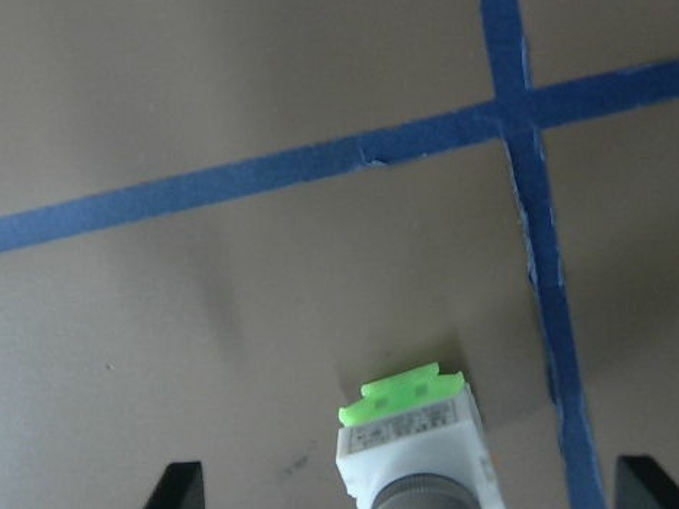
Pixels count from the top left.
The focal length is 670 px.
**Which is nearer in depth, the surface at (391, 335) or the button at (418, 487)?**
The button at (418, 487).

**Which is nearer in depth, the surface at (64, 47) or the surface at (58, 461)?**
The surface at (64, 47).

**Which is nearer in depth, the surface at (25, 301) or the surface at (534, 50)?**
The surface at (534, 50).

**Is the surface at (429, 309) at less than 44 centimetres from the camera?**
Yep.

